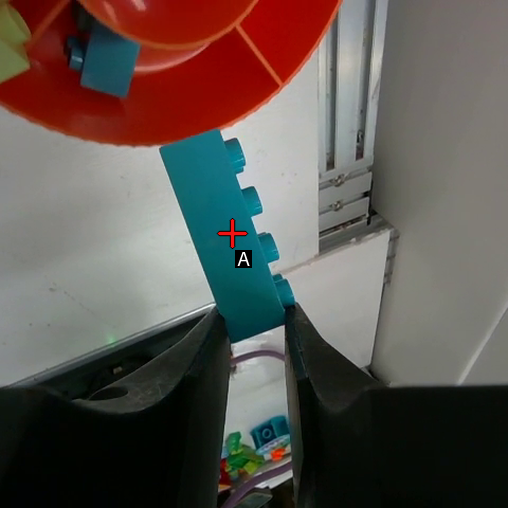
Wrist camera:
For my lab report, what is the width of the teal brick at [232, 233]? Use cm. about 1.9 centimeters
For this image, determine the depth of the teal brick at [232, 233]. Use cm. about 12.7 centimeters
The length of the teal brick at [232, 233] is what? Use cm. about 6.3 centimeters
